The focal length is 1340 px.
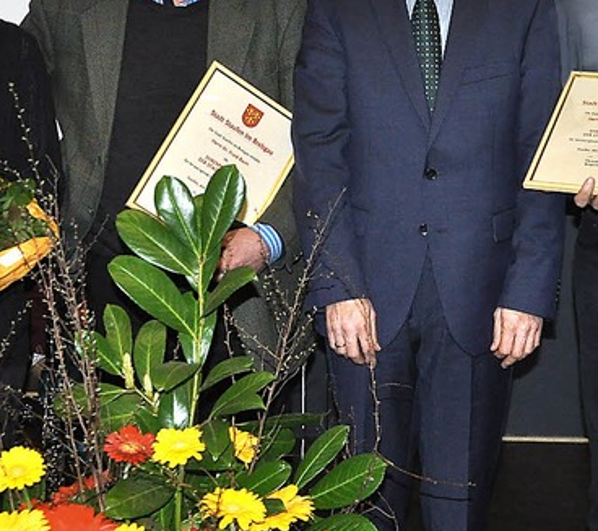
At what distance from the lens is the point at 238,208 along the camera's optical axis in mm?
1498

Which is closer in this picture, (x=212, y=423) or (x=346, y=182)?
(x=212, y=423)

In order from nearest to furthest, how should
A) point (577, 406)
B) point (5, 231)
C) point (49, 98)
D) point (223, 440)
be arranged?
point (223, 440)
point (5, 231)
point (49, 98)
point (577, 406)

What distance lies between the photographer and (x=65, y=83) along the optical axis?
11.0ft

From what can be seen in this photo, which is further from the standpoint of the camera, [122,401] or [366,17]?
[366,17]

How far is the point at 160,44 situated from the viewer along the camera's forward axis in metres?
3.32

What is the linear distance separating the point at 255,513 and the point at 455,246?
179 centimetres

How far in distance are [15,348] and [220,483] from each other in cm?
177

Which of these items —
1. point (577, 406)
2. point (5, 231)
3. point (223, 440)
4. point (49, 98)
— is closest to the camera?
point (223, 440)

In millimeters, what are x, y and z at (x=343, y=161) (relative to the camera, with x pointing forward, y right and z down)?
(3125, 105, -244)

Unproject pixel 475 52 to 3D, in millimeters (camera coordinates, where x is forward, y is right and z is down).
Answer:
(3092, 412, -497)

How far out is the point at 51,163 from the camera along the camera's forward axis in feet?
10.0

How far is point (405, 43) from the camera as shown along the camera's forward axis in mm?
3104

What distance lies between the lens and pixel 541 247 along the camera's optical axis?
312 cm

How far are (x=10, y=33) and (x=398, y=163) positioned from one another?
98 cm

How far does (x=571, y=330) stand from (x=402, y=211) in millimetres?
2272

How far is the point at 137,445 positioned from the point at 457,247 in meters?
1.82

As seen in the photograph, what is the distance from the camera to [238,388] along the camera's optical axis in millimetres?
1515

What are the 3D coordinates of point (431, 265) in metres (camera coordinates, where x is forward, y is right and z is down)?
(3.13, 0.31, 0.00)

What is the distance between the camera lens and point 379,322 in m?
3.15

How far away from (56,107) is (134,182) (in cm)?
30

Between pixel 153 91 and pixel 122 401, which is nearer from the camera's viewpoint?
pixel 122 401

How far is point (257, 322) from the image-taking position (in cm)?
334
